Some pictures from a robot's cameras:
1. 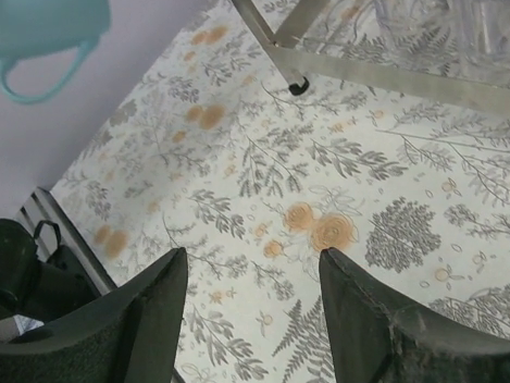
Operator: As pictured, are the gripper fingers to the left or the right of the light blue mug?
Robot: right
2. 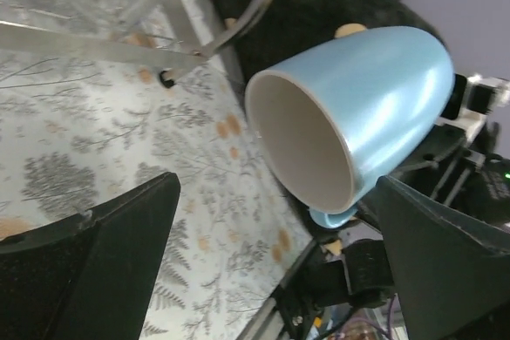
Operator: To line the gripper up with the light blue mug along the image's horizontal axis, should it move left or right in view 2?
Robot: right
